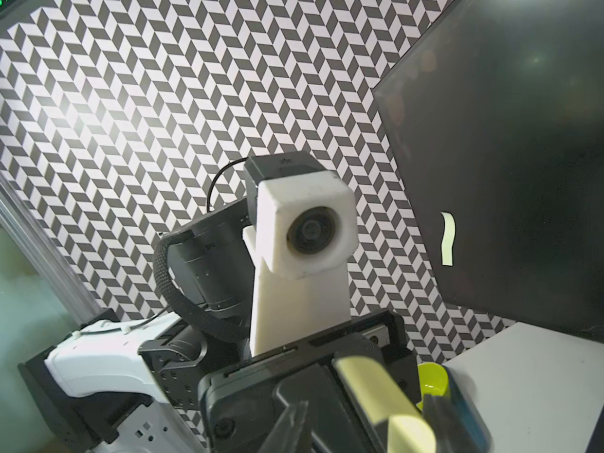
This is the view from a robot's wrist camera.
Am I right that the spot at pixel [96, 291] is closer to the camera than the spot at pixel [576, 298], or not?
Nope
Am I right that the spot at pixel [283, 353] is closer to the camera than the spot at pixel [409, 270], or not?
Yep
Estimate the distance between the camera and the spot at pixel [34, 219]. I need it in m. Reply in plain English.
The camera sees the spot at pixel [34, 219] at a depth of 0.694 m.
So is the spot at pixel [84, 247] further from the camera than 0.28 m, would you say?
Yep
